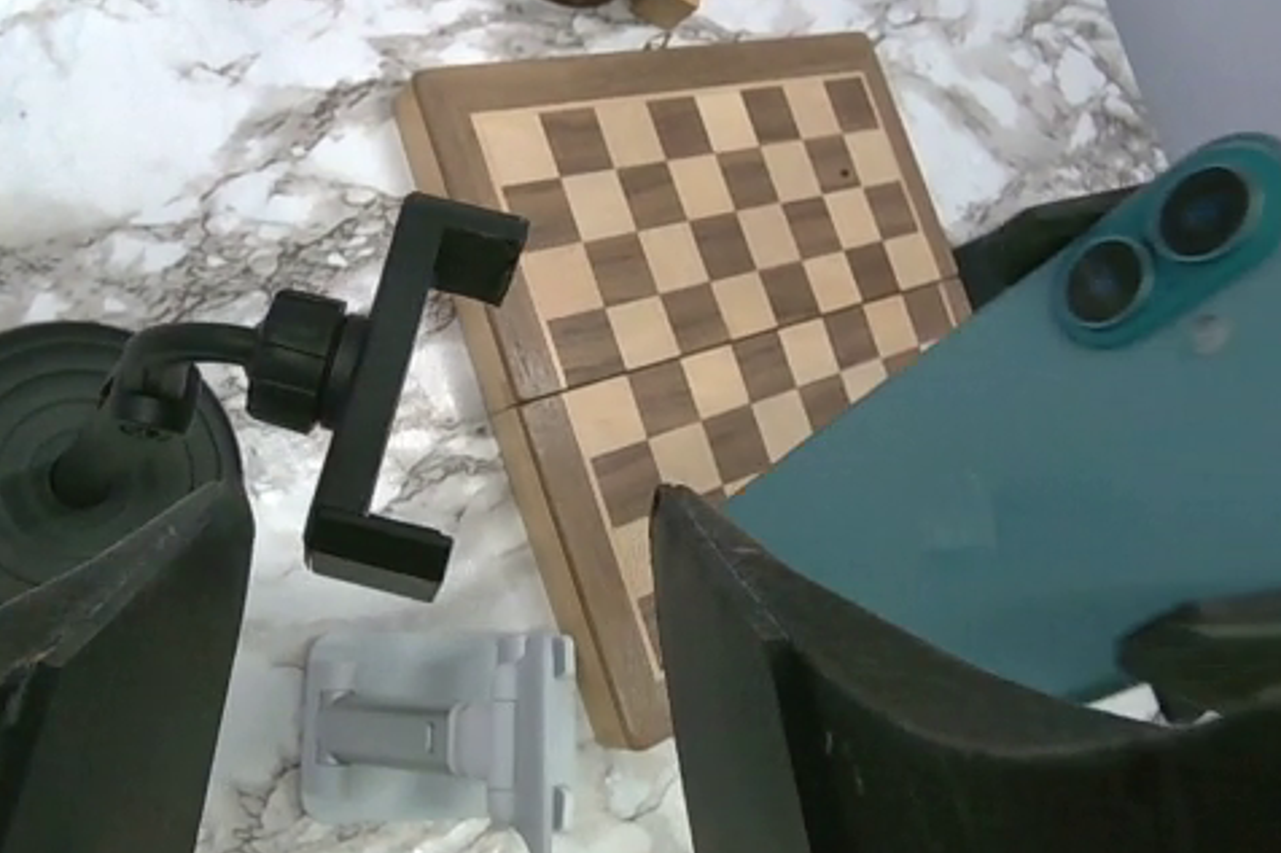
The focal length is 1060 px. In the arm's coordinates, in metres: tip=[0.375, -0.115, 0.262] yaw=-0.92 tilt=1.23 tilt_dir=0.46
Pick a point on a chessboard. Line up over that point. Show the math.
Chessboard: pixel (741, 259)
Where the gripper would land: (371, 540)
Error right in the image ~ 0.248 m
Error up in the image ~ 0.174 m
Image right, in the arm's axes = (cos(yaw), sin(yaw)) = (cos(-0.92), sin(-0.92)) = (0.606, -0.796)
Image up, in the arm's axes = (-sin(yaw), cos(yaw)) = (0.796, 0.606)
Move = error right * image right + error up * image up = 0.248 * (0.606, -0.796) + 0.174 * (0.796, 0.606) = (0.289, -0.092) m
New position = tip + move = (0.375, -0.115) + (0.289, -0.092) = (0.664, -0.207) m
Distance to move = sqrt(0.289**2 + (-0.092)**2) = 0.303 m
Lined up already (within 0.02 m)? 0.303 >= 0.02, so no
